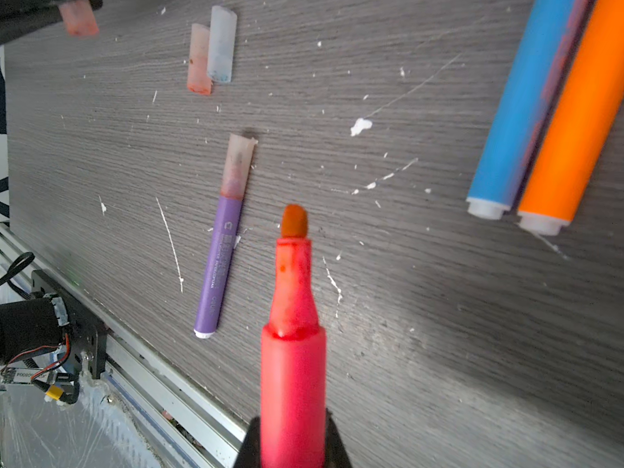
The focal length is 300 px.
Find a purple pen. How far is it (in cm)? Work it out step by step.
Position in the image: (239, 155)
Edge pixels: (200, 338), (244, 137)
Size in the image = sqrt((244 - 200)**2 + (338 - 137)**2) = 206 px
True size ~ 13.0 cm
Depth = focal length * true size / size in the image = 300 * 13.0 / 206 = 18.9 cm
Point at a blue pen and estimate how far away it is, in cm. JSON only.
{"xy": [562, 6], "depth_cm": 9.8}
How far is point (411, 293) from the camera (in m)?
0.144
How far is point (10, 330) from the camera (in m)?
0.320
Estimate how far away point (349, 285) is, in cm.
16.2
